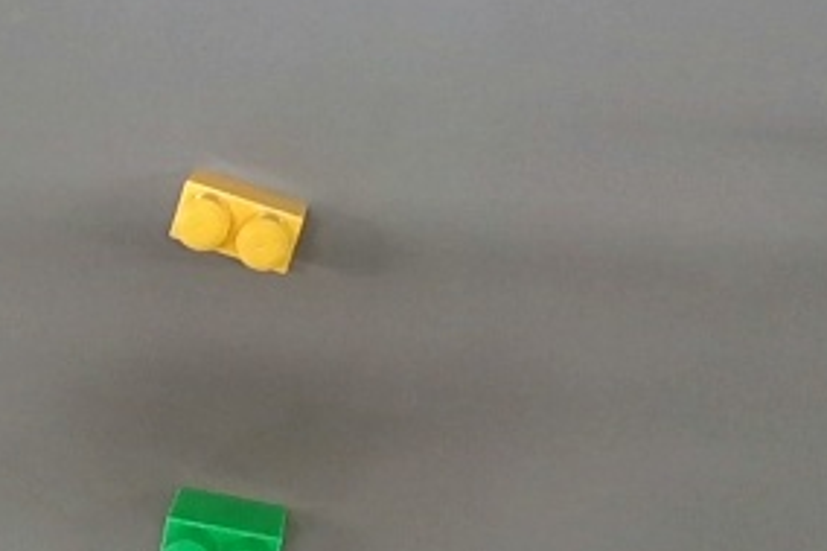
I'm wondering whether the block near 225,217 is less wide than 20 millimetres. No.
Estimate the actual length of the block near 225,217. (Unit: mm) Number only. 61
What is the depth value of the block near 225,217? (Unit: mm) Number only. 560
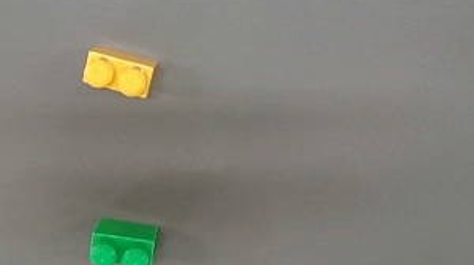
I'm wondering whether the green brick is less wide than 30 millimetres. No.
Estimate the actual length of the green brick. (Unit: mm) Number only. 62
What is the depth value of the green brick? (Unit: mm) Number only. 603
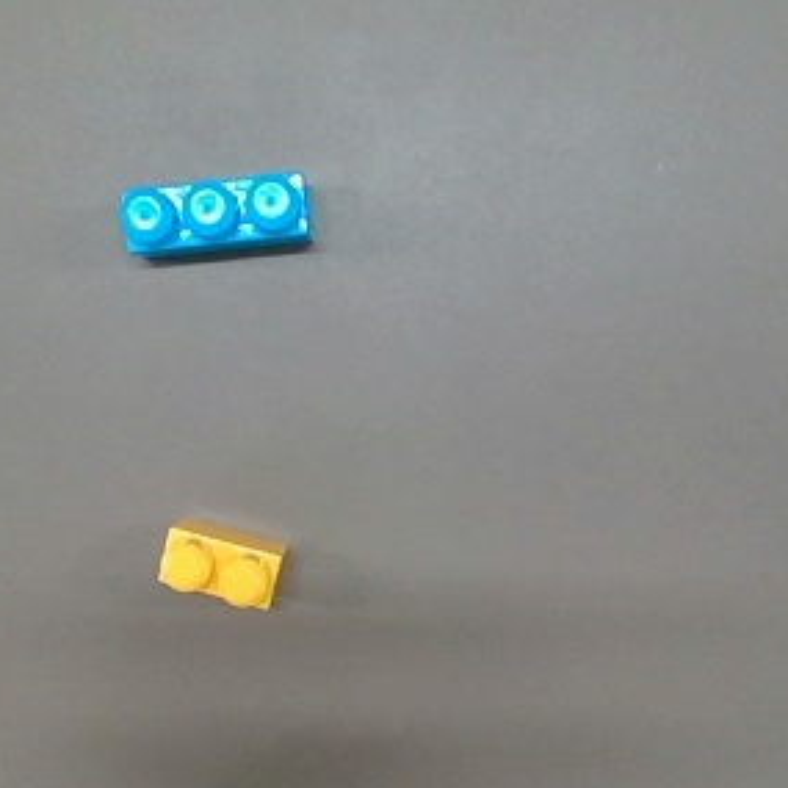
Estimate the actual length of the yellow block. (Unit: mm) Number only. 62
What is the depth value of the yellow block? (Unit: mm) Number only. 572
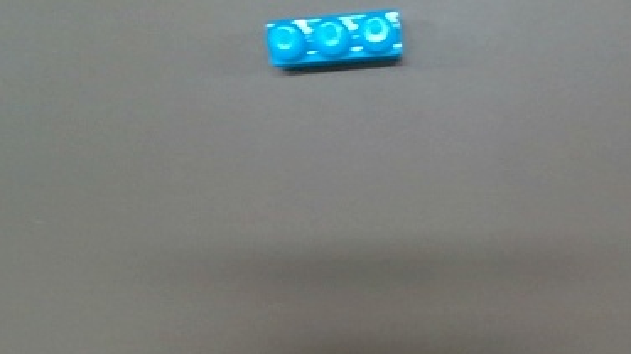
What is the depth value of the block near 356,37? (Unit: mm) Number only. 462
